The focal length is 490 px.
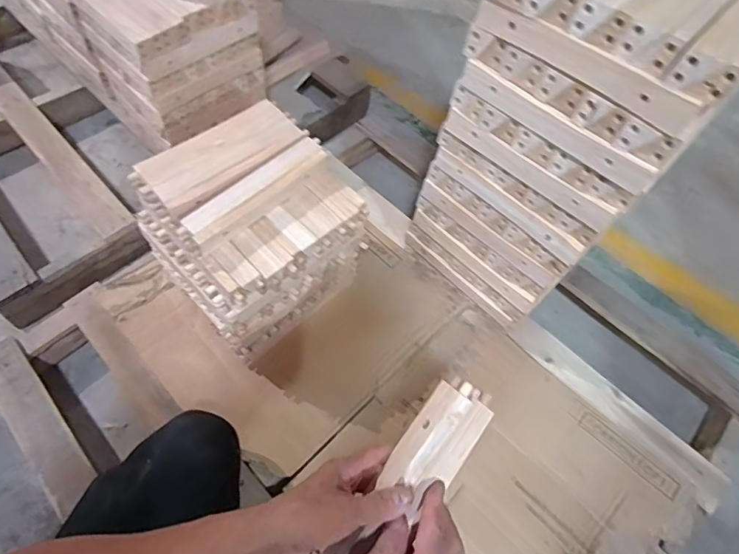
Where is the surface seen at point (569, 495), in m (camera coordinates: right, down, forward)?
(0.307, 0.337, 0.812)

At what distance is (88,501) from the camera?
1.956 feet

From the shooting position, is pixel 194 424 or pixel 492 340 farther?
pixel 492 340

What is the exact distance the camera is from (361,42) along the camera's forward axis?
157.9cm

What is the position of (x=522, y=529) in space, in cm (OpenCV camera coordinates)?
(22.5, 37.7, 77.9)

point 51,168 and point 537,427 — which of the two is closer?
point 537,427

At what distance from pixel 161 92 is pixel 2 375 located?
0.587 m

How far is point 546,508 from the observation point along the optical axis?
0.801 m

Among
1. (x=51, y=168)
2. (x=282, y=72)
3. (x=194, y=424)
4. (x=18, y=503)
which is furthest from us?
(x=282, y=72)

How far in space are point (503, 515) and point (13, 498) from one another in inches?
32.23

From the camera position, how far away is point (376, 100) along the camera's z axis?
144.7 centimetres

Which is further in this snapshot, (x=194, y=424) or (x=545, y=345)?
(x=545, y=345)

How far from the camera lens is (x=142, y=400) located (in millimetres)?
840

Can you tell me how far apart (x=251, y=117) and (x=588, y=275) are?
0.740 m

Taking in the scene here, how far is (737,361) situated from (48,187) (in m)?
1.624

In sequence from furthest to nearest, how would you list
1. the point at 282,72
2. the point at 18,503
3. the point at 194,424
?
1. the point at 282,72
2. the point at 18,503
3. the point at 194,424

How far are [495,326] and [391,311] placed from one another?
196mm

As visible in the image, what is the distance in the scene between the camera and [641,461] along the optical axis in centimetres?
84.2

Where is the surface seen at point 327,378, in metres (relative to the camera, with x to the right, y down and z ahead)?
(-0.076, 0.176, 0.869)

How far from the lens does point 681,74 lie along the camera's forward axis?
18.70 inches

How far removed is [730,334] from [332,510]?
1.147 m

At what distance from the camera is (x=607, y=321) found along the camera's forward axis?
1.049 metres

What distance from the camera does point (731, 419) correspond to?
36.77 inches
